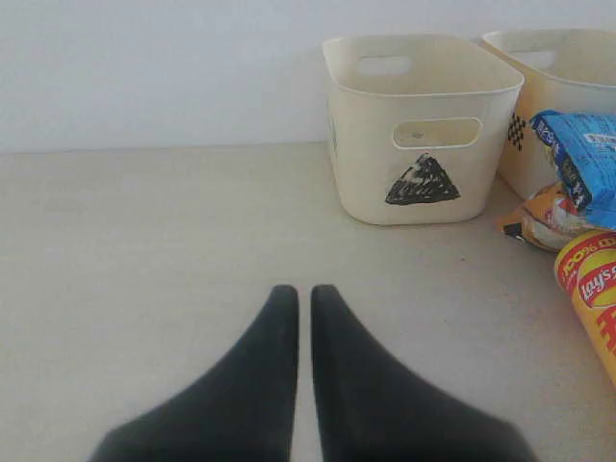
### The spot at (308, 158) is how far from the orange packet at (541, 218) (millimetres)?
324

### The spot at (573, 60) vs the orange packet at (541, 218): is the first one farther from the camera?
Yes.

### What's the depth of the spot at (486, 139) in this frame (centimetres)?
43.1

